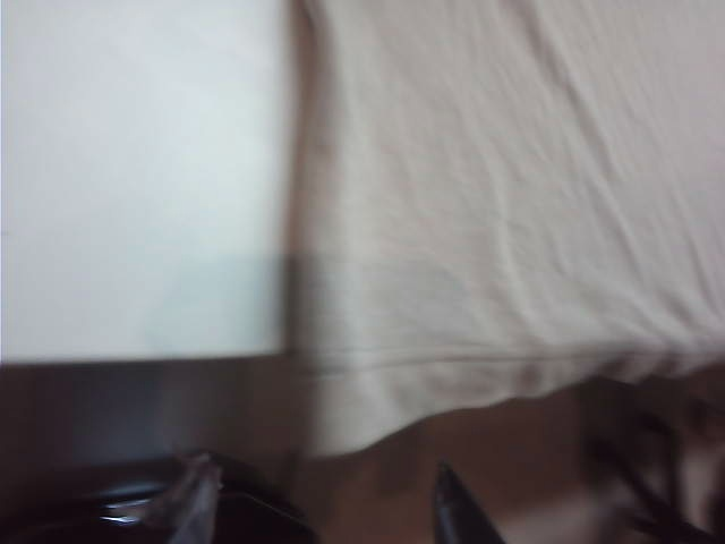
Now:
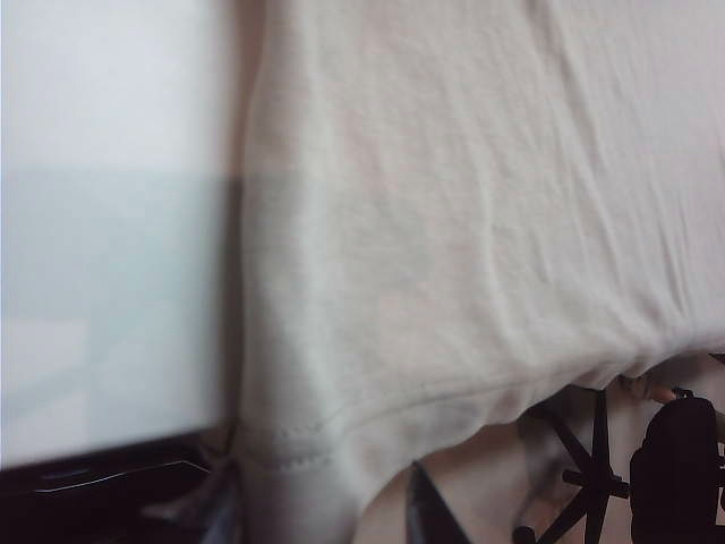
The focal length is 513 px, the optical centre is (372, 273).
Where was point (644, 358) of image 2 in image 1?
[677, 356]
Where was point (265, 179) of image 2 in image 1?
[320, 177]
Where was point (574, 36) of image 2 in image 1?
[581, 69]
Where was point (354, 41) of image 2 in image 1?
[384, 80]
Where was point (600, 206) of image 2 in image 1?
[618, 213]
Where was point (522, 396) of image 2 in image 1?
[544, 372]
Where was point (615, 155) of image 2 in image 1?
[631, 169]
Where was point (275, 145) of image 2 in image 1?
[327, 154]
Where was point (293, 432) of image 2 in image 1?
[342, 354]
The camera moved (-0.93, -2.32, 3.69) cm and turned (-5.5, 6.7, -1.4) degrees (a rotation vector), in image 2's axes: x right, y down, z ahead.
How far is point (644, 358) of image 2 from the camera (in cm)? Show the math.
Same point in image 1: (677, 356)
Lens distortion: small
With the camera's turn undone = (677, 356) rotated by (5.5, -6.7, 1.4) degrees = (597, 309)
Parallax in y = 309 − 358 = -49 px
Pixels from centre = 309 − 273 = 36 px
Depth = (focal length × move down − pixels from centre × move ahead) / parallax = (513 × (-2.32) − 36 × 3.69) / (-49) = (-1190.16 − 132.84) / (-49) = -1323 / (-49) = 27.0 cm
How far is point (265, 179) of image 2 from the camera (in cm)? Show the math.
Same point in image 1: (320, 177)
Lens distortion: small
With the camera's turn undone = (320, 177) rotated by (5.5, -6.7, 1.4) degrees = (259, 120)
Parallax in y = 120 − 179 = -59 px
Pixels from centre = 120 − 273 = -153 px
Depth = (focal length × move down − pixels from centre × move ahead) / parallax = (513 × (-2.32) − (-153) × 3.69) / (-59) = (-1190.16 − (-564.57)) / (-59) = -625.59 / (-59) = 10.6 cm
